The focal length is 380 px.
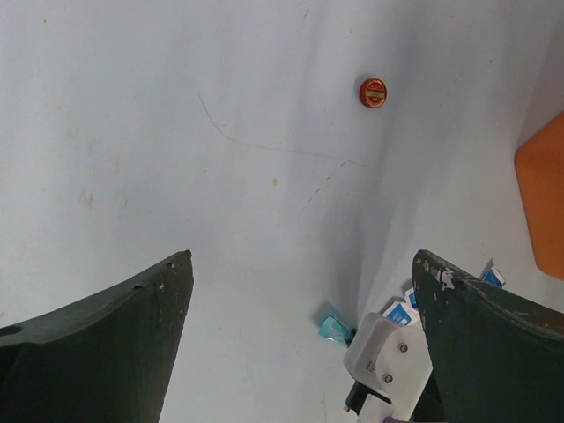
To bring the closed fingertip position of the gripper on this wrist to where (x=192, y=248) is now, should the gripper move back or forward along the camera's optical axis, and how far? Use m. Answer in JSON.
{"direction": "forward", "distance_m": 0.154}

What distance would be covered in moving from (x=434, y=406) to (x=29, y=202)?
1.010 feet

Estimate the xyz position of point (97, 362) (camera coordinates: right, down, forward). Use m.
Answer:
(-0.040, 0.033, 0.084)

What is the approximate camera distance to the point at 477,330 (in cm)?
9.1

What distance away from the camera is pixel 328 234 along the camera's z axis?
0.354 m

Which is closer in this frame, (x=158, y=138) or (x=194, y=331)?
(x=158, y=138)

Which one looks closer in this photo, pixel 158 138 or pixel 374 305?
pixel 158 138

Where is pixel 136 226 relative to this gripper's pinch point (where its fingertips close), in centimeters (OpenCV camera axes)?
(-11.3, -0.8, 13.3)

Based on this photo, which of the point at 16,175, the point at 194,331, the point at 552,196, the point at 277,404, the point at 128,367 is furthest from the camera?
the point at 552,196

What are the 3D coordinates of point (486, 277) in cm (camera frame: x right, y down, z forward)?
(26.0, 8.4, 46.6)

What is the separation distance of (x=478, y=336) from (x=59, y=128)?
0.864ft

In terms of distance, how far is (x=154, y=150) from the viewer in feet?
0.908

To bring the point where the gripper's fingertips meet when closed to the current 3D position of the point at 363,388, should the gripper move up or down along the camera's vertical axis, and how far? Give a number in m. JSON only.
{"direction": "down", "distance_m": 0.087}

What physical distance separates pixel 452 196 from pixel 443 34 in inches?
6.62

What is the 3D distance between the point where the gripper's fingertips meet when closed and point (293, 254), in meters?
0.195

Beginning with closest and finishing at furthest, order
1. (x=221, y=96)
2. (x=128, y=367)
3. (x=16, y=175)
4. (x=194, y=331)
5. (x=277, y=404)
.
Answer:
(x=128, y=367)
(x=16, y=175)
(x=221, y=96)
(x=194, y=331)
(x=277, y=404)

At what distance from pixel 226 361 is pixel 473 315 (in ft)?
0.932

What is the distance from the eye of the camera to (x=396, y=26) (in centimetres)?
33.8

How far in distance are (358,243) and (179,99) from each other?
20.9cm

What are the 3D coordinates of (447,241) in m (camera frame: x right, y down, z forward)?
(0.191, 0.034, 0.425)

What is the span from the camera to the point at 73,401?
2.98 inches

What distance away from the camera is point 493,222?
17.83 inches

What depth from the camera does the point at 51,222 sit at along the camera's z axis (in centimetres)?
26.0

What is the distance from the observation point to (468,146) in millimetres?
408

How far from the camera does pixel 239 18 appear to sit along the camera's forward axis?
0.282 meters

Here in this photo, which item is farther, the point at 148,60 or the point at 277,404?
the point at 277,404

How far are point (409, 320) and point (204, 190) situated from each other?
27.7cm
